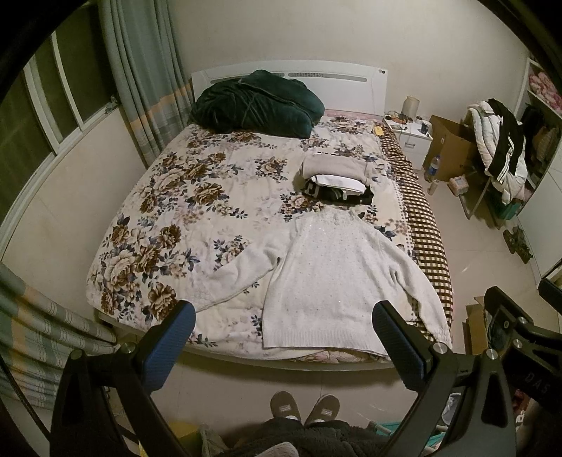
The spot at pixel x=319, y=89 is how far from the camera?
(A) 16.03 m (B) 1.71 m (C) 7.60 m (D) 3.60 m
B
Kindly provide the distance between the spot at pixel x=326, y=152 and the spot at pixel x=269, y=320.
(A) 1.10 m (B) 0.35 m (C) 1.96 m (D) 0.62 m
A
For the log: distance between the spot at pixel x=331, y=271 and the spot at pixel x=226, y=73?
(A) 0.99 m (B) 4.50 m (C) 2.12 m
C
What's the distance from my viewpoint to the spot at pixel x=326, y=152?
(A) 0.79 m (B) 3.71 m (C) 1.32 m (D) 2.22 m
C
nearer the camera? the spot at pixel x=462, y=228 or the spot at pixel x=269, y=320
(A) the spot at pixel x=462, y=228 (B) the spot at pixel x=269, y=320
B
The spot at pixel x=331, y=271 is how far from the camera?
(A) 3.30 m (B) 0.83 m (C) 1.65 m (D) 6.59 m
B
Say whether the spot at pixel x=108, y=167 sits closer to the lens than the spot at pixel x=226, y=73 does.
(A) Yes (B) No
A
